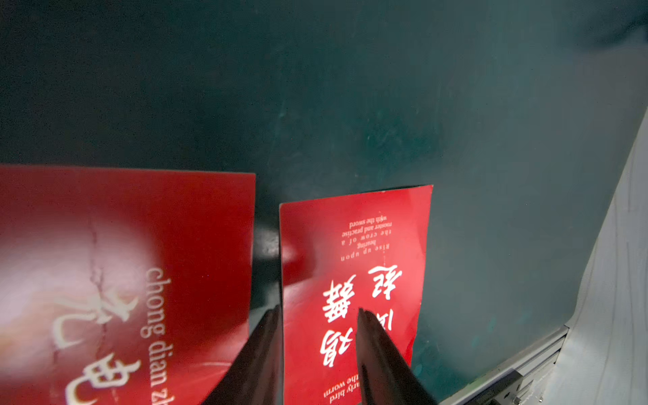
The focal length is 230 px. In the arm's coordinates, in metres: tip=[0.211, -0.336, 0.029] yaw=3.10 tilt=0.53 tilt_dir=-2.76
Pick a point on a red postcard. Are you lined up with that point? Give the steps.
Red postcard: at (354, 241)
Going straight down, the gripper lands at: (302, 296)
Error right in the picture ≈ 0.030 m
Error up in the picture ≈ 0.022 m
Picture right, in the arm's axes = (cos(yaw), sin(yaw)) = (cos(3.10), sin(3.10)) = (-0.999, 0.042)
Picture up, in the arm's axes = (-sin(yaw), cos(yaw)) = (-0.042, -0.999)
Move = error right × picture right + error up × picture up = 0.030 × (-0.999, 0.042) + 0.022 × (-0.042, -0.999) = (-0.031, -0.021) m
New position = tip + move = (0.211, -0.336) + (-0.031, -0.021) = (0.180, -0.357) m
Length of the move = √((-0.031)² + (-0.021)²) = 0.037 m
Lined up (within 0.02 m)? 0.037 ≥ 0.02, so no
